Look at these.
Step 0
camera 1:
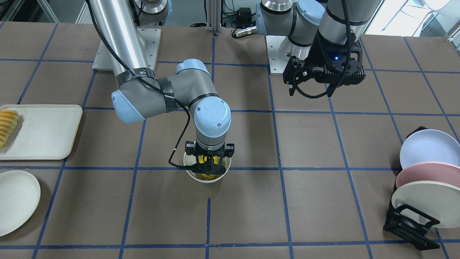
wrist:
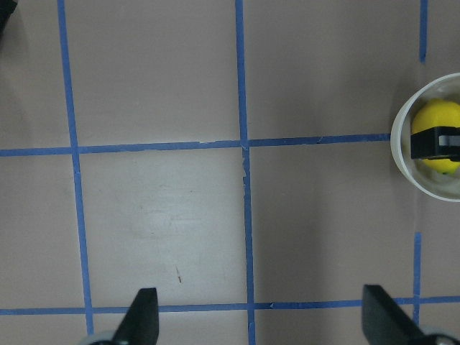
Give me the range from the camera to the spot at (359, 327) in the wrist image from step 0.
0.490 metres

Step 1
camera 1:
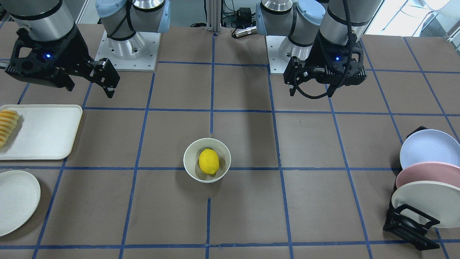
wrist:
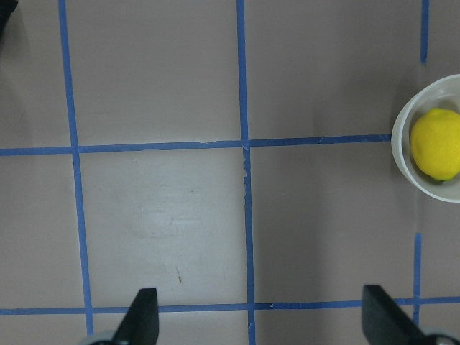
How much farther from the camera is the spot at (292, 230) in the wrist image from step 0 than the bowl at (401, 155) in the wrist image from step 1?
0.083 metres

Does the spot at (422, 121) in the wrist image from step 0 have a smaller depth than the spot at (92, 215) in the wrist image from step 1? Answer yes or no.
yes

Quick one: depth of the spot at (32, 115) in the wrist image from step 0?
0.465 metres

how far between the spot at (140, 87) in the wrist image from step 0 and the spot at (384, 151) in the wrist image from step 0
0.347 metres

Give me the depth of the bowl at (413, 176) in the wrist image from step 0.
0.429 metres

